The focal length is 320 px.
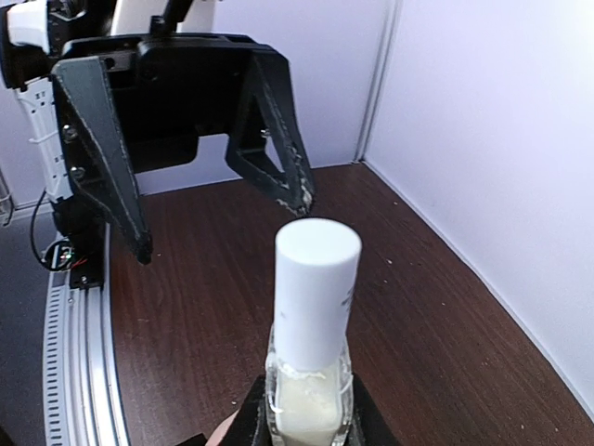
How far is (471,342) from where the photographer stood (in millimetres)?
481

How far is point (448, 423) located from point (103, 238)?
0.690m

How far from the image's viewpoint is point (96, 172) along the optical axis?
113 mm

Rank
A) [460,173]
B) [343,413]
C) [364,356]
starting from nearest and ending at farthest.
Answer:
[343,413] < [364,356] < [460,173]

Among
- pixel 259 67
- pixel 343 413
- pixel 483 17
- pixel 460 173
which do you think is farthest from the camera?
pixel 460 173

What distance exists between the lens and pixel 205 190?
2.357 feet

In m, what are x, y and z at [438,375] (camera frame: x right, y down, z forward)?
(0.219, 0.247, 0.429)

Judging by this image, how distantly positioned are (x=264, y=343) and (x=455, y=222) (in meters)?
0.521

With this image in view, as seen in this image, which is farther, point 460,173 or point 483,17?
point 460,173

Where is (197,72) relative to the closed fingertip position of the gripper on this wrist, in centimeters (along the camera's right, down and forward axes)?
(-4.8, -12.1, 3.3)

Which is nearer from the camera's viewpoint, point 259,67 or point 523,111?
point 259,67

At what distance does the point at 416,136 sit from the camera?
75.1 cm

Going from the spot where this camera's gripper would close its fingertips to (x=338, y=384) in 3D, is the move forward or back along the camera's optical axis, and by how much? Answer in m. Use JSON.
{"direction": "back", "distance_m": 0.026}

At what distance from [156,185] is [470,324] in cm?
74.0

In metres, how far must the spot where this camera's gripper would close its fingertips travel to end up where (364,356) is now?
0.402

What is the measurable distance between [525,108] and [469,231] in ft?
1.008

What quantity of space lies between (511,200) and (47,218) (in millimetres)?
1015

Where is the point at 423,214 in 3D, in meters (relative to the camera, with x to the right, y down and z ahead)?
(0.317, -0.017, 0.776)

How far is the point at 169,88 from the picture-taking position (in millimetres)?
125

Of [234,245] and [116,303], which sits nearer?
[116,303]

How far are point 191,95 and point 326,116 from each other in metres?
0.742

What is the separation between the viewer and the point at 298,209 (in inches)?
4.97

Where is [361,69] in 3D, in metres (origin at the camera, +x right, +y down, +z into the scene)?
(0.163, -0.411, 0.777)

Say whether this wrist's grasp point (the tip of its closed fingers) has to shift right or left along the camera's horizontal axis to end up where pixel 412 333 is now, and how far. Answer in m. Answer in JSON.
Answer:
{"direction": "right", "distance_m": 0.187}

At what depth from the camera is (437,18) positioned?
22.96 inches

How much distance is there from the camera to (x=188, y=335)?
43.8 cm

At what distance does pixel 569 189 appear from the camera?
42.2 cm
